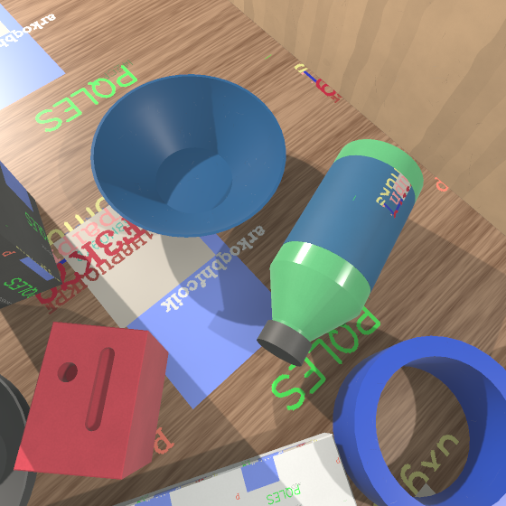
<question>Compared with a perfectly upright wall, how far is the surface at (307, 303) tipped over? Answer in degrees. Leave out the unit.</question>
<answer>58</answer>
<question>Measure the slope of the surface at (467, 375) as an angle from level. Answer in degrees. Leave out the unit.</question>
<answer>90</answer>
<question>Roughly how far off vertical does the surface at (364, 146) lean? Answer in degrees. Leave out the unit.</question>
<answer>57</answer>
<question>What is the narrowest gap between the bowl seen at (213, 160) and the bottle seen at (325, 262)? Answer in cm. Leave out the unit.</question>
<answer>2</answer>
